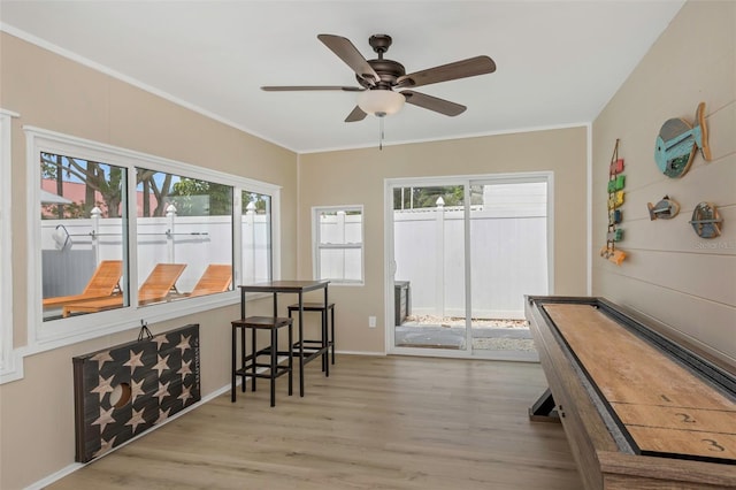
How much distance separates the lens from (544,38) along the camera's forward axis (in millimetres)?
2467

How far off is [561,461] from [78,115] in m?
3.74

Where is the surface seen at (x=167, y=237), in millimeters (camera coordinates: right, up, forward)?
(-1677, 62, 3428)

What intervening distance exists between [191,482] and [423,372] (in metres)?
2.55

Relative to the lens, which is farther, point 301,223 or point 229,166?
point 301,223

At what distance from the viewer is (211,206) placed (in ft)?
12.9

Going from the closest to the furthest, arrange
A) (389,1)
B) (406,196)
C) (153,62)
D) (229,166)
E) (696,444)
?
(696,444) < (389,1) < (153,62) < (229,166) < (406,196)

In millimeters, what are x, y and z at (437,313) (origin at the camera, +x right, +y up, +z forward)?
(850, -836, 5012)

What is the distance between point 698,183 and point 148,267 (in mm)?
3559

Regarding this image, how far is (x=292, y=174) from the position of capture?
208 inches

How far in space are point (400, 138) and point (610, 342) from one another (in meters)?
3.36

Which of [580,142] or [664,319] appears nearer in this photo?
[664,319]

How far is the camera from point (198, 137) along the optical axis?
3654 mm

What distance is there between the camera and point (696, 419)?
115 cm

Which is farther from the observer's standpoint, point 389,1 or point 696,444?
point 389,1

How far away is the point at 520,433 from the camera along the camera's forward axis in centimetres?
292

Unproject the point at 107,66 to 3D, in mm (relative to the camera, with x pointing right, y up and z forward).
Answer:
(-1762, 1210, 2775)

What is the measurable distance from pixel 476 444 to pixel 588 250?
102 inches

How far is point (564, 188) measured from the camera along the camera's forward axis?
14.5ft

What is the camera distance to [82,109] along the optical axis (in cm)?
264

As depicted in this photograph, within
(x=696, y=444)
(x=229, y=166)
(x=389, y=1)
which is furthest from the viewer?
(x=229, y=166)

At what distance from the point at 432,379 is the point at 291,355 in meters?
1.44

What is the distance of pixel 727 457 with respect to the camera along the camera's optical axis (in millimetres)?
918
